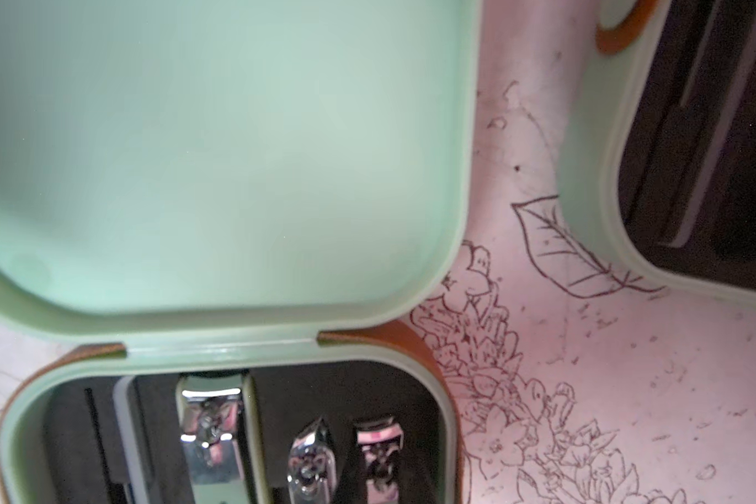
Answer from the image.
lateral correction for the large clipper near [217, 480] = left
the large clipper near [217, 480] depth from viewpoint = 10 cm
